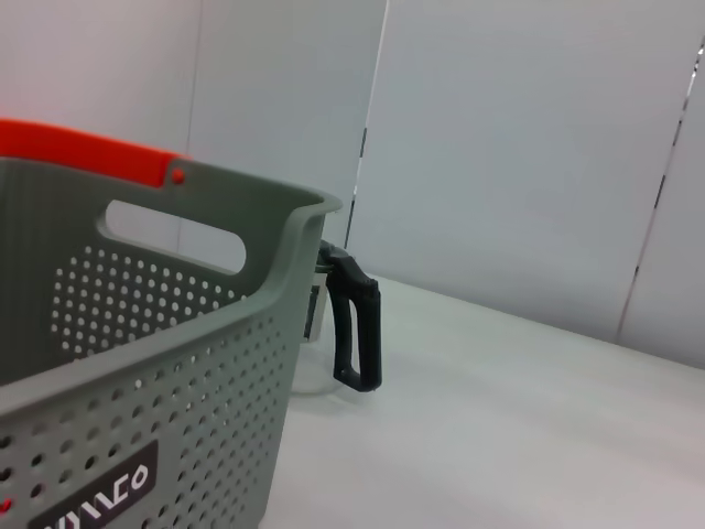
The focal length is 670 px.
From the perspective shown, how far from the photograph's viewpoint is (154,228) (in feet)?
1.98

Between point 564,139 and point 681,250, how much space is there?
195 mm

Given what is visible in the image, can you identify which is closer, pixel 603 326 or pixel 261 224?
pixel 261 224

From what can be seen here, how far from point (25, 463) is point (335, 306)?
368 mm

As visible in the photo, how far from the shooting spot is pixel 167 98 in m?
0.58

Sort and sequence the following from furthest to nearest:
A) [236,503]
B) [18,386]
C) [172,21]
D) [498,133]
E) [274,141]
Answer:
[498,133]
[274,141]
[172,21]
[236,503]
[18,386]

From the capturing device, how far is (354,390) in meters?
0.59

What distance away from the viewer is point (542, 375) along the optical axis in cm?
70.6

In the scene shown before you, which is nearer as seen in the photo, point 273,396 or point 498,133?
point 273,396

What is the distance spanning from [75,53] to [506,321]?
1.952 feet

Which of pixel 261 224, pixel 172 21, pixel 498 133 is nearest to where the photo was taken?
pixel 261 224

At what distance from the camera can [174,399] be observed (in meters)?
0.25

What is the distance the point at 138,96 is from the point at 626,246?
23.90 inches

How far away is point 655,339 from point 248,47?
60.6 centimetres

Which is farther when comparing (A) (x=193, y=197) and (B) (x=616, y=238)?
(B) (x=616, y=238)

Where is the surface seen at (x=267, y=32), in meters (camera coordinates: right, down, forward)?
(-0.078, -0.237, 0.677)

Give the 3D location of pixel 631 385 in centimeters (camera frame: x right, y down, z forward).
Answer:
(30.7, 12.5, 72.7)

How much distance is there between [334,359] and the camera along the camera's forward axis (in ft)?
2.01

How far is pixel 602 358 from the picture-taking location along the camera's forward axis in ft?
2.59

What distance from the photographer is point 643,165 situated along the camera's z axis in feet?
2.68

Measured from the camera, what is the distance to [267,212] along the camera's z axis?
15.37 inches

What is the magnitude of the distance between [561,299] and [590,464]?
37.6 cm

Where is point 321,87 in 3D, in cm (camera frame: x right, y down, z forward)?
(-2.8, -21.5, 79.9)
